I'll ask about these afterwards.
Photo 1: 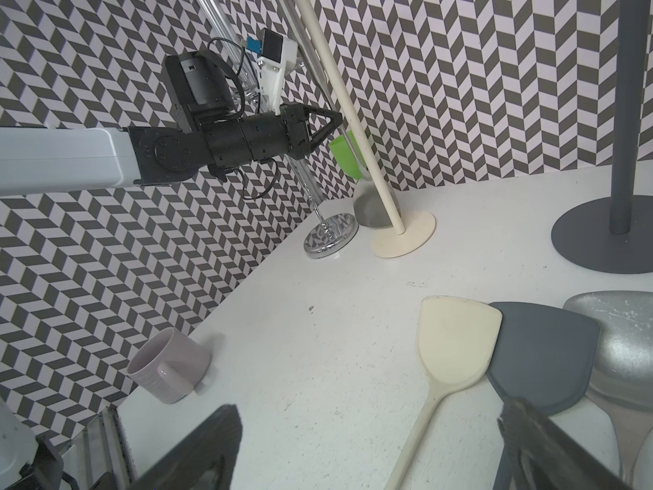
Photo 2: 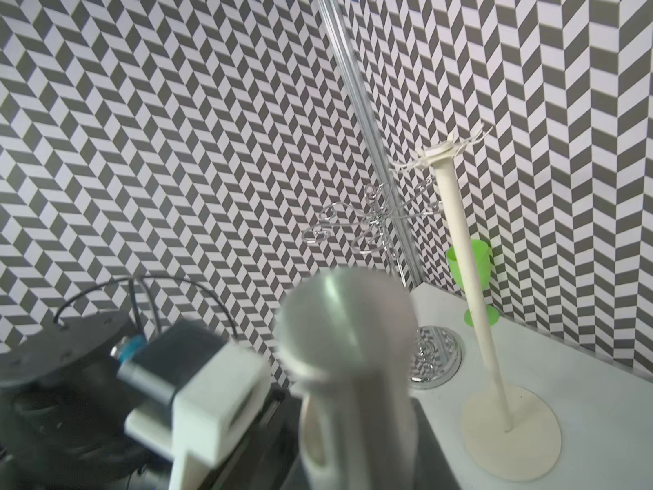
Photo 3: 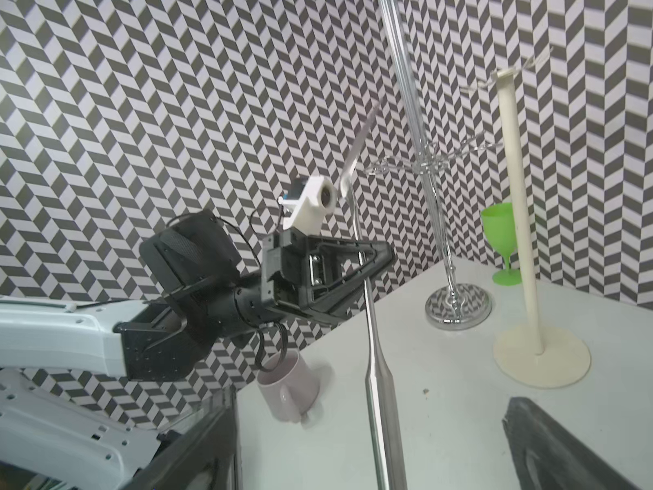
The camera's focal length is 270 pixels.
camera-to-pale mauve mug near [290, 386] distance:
504 mm
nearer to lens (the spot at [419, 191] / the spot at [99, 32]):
the spot at [99, 32]
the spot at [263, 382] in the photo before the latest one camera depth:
119 mm
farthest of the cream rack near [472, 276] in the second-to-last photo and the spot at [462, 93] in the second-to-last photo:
the spot at [462, 93] in the second-to-last photo
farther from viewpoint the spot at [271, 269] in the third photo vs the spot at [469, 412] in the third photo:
the spot at [469, 412] in the third photo
